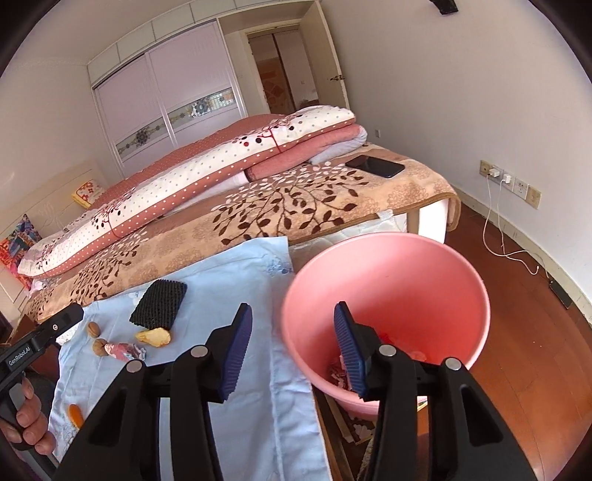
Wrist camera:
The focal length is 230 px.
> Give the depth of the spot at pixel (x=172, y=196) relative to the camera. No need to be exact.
About 587mm from the camera.
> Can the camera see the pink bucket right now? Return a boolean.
True
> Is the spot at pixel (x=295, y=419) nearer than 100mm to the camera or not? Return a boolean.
False
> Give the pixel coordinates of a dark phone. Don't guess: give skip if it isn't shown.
(x=376, y=167)
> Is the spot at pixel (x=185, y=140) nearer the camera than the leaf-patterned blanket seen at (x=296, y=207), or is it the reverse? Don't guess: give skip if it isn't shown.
Pretty sure it's the leaf-patterned blanket seen at (x=296, y=207).
